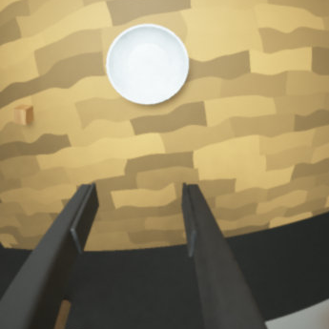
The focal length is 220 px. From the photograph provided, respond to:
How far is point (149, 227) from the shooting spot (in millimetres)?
520

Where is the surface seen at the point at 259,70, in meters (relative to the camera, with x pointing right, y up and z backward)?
(0.172, 0.167, -0.339)

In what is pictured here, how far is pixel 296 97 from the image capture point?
361 millimetres

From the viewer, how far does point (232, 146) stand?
1.357ft

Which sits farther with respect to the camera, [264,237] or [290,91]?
[264,237]

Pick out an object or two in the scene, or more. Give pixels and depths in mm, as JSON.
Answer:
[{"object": "block", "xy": [23, 114], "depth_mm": 345}, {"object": "bowl", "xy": [147, 64], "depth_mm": 334}]

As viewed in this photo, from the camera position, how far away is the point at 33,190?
0.470m

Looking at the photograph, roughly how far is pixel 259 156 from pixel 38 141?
0.466 metres

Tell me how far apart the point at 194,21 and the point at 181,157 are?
25.4 cm

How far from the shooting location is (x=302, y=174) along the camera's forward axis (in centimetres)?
45.0

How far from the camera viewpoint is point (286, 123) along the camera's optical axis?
388mm

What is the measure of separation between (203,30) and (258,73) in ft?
0.412

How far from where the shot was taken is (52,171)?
441 millimetres

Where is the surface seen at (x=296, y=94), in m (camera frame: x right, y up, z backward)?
(0.259, 0.134, -0.358)

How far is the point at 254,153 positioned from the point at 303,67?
7.97 inches

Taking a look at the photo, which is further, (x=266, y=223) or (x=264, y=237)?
(x=264, y=237)

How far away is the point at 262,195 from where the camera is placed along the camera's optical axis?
475 mm
